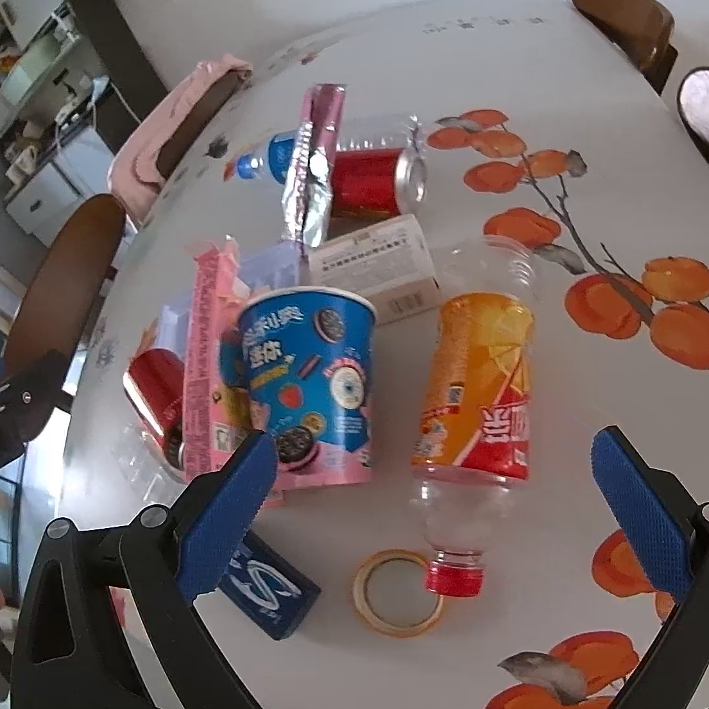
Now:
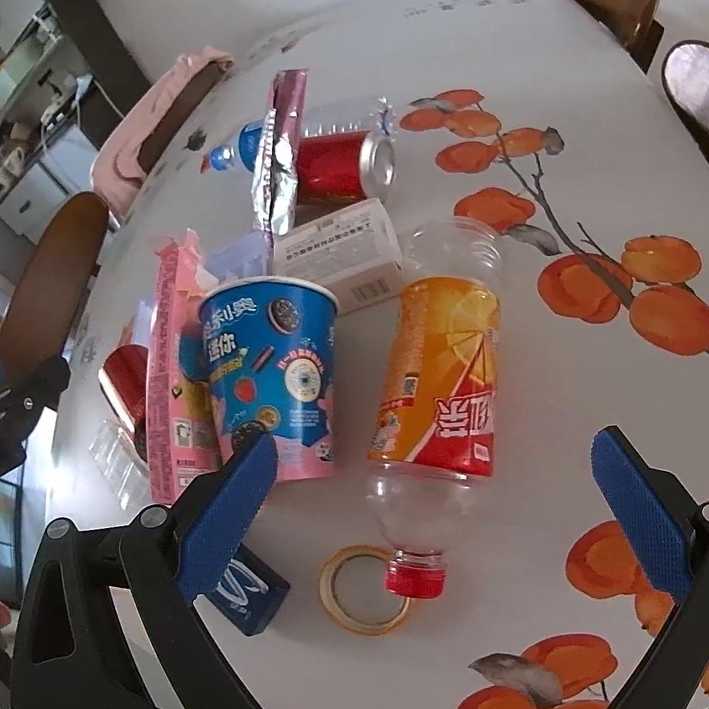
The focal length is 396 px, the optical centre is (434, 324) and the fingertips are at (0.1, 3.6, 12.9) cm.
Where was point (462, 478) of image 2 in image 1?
[502, 481]
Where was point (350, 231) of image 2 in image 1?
[387, 246]
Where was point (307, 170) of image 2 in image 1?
[341, 184]
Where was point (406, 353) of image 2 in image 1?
[449, 364]
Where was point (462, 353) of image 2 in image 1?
[504, 364]
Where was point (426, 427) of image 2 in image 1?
[471, 434]
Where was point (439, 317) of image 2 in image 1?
[481, 331]
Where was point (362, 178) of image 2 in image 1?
[397, 194]
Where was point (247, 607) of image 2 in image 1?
[277, 612]
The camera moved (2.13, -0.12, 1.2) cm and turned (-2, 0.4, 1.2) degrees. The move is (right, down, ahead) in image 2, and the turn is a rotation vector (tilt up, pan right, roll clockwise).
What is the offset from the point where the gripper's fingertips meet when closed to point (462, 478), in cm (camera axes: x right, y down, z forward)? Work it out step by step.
Same point in image 1: (502, 481)
Lens distortion: too large to triangulate
Estimated depth ≈ 17.2 cm
Right of the camera ≈ 1.3 cm
Down from the camera ≈ 7.0 cm
From the fingertips = (right, down, depth) - fingertips = (1.3, 7.0, 17.2) - (0.1, 3.6, 12.9) = (1.2, 3.4, 4.3) cm
If I closed now, would that point be between the fingertips? no
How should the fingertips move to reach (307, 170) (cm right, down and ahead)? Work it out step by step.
Same point in image 1: (341, 184)
Lens distortion: too large to triangulate
Estimated depth ≈ 30.1 cm
Right of the camera ≈ -10.6 cm
Down from the camera ≈ -12.9 cm
From the fingertips = (right, down, depth) - fingertips = (-10.6, -12.9, 30.1) - (0.1, 3.6, 12.9) = (-10.7, -16.5, 17.2) cm
If I closed now, would that point be between the fingertips? no
